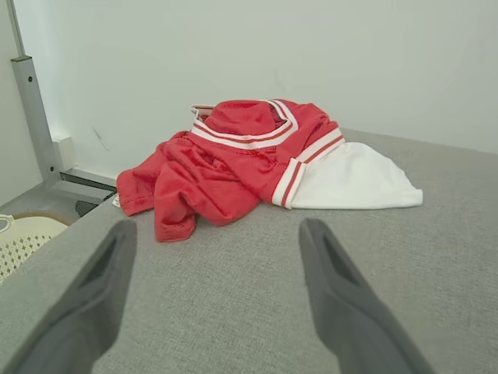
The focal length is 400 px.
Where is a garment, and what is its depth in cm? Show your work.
Pixel: (255, 155)
Opposite edges: (117, 183), (365, 146)
Apparent span = sqrt((365 - 117)^2 + (183 - 146)^2) = 251 px
Physical span: about 25.2 cm
Distance = focal length * physical span / apparent span = 400 * 25.2 / 251 = 40.2 cm
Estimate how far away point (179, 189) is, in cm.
32.7
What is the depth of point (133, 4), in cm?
79.0
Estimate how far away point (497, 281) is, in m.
0.273
